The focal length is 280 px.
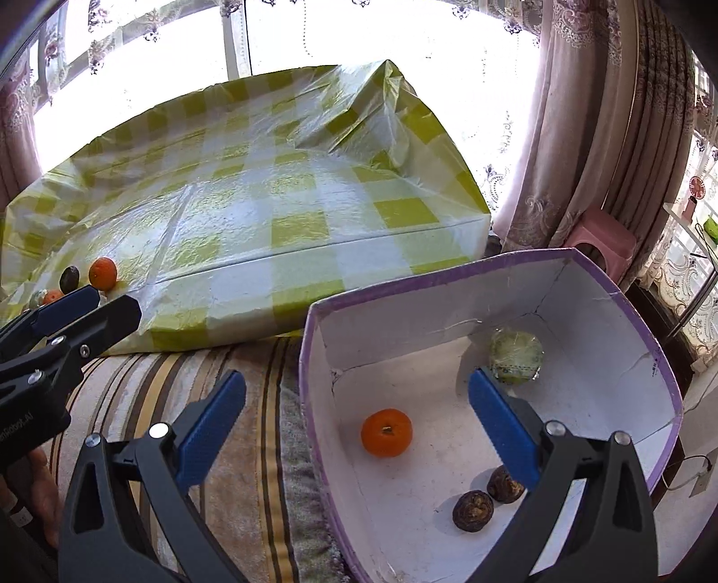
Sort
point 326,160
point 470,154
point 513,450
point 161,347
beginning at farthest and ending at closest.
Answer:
1. point 470,154
2. point 326,160
3. point 161,347
4. point 513,450

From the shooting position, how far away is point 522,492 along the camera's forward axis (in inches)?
6.59

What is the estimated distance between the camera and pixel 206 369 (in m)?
0.181

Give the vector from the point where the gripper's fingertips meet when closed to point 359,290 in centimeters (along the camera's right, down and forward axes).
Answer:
(0.0, -4.0, 7.0)

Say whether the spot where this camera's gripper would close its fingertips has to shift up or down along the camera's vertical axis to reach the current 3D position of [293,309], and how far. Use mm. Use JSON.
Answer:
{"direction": "up", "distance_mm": 26}

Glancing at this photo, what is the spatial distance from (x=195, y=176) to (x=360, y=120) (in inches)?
12.15

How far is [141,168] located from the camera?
1.510 ft

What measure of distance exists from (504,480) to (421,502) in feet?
0.251

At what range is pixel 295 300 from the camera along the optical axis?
0.206 metres

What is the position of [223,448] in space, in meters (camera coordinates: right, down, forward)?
(-0.079, 0.090, 0.131)

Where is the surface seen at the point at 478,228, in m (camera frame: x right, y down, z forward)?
(0.123, -0.068, 0.258)

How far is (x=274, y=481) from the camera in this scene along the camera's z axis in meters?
0.128

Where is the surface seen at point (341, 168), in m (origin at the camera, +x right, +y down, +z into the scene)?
(-0.024, -0.183, 0.371)

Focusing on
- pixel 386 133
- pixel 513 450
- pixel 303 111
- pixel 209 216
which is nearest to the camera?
pixel 513 450

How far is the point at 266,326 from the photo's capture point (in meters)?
0.204

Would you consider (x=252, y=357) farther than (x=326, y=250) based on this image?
No

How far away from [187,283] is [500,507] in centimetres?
36.0

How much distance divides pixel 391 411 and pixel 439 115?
87.6cm

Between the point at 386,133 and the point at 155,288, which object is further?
the point at 386,133

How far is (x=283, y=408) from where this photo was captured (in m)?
0.179

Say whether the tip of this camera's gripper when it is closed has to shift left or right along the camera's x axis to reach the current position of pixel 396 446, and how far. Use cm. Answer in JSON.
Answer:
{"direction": "right", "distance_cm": 3.0}

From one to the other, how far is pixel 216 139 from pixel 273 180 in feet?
0.997

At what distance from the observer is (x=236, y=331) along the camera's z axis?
20.0cm

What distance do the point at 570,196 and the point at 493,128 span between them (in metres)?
0.386

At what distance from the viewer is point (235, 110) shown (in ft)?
1.676

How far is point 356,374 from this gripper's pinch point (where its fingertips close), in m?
0.157

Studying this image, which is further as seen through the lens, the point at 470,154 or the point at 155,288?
the point at 470,154
